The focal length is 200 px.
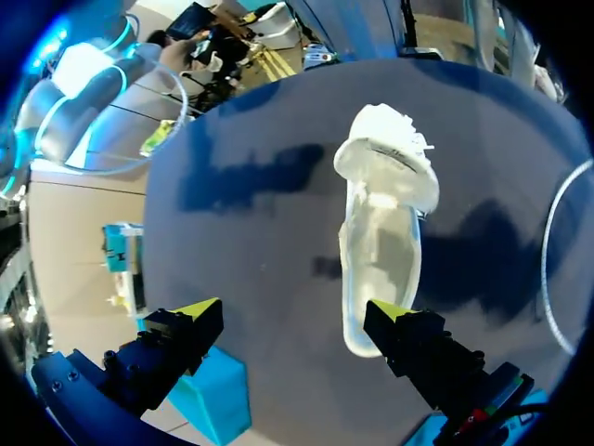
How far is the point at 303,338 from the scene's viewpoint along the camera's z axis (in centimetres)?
29.3

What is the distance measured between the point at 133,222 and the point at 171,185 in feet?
5.41

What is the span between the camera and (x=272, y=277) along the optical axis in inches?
12.87

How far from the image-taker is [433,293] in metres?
0.20

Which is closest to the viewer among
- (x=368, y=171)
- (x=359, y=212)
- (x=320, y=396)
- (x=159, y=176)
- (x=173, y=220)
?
(x=368, y=171)

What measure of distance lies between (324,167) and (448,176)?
18.7 centimetres

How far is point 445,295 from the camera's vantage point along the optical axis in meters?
0.20

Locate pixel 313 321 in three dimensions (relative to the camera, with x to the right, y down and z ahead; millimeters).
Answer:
(28, 148, 286)

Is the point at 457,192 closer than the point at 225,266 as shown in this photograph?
Yes

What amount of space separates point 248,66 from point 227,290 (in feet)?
7.26

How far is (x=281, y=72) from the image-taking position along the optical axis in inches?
52.15

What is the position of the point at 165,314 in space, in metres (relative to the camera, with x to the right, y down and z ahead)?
(-0.057, 0.038, 0.066)

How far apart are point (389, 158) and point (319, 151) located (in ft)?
0.68

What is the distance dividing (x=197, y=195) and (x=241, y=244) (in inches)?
8.10

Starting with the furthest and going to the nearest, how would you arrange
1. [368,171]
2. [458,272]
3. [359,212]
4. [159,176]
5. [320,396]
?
1. [159,176]
2. [320,396]
3. [458,272]
4. [359,212]
5. [368,171]

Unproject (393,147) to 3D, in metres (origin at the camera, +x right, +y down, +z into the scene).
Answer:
(0.050, -0.041, 0.086)

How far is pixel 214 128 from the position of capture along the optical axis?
1.434 feet

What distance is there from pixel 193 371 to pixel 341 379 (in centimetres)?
30.0

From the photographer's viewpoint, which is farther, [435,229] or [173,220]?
[173,220]

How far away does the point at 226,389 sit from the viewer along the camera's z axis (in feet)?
0.98

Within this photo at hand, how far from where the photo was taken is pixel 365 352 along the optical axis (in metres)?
0.13

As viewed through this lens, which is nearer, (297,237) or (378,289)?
(378,289)

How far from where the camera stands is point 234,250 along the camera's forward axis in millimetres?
373
